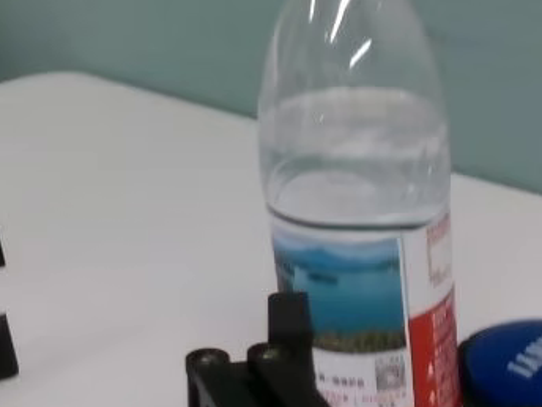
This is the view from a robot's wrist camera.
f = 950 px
Out of the surface at [71, 341] and the surface at [514, 92], which one is the farther away? Answer: The surface at [514, 92]
Distance of the surface at [114, 213] from the lens? Answer: 0.66 m
From where this photo was taken, how far away is the surface at [37, 309]? Answer: 0.54 m
How far is the surface at [71, 341] to the surface at [14, 264]? Answer: 0.12 m
